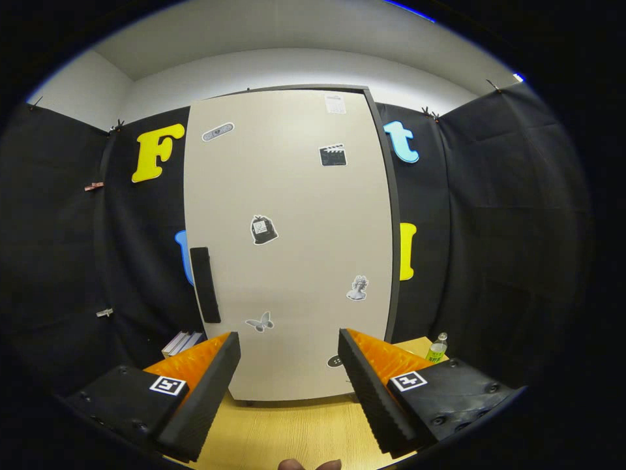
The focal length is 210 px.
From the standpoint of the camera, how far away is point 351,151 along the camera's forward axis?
340mm

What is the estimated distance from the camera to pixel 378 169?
0.341 m

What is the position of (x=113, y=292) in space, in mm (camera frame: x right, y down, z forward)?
(-917, 302, 631)

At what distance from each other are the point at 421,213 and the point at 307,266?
78.9 centimetres

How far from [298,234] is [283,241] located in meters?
0.028

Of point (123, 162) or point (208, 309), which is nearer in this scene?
point (208, 309)

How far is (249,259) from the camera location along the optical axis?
1.123 feet

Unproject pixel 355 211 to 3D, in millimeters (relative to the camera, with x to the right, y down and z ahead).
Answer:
(71, -44, 346)

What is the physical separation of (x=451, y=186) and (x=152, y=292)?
154.3 centimetres

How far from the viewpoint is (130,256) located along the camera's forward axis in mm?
679

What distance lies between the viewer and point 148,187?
2.325 ft

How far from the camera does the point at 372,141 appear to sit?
1.109 feet

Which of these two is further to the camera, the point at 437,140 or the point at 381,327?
the point at 437,140

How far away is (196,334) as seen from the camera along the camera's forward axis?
522mm

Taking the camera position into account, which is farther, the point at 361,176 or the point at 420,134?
the point at 420,134

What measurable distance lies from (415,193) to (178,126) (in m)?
1.165

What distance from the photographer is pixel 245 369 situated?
360mm
